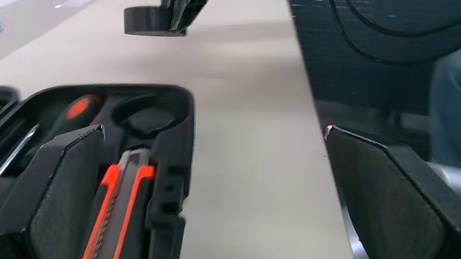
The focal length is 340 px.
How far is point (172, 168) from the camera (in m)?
0.191
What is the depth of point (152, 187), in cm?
19.0
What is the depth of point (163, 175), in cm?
18.5
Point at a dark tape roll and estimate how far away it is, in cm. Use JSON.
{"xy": [145, 21], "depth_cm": 28.2}
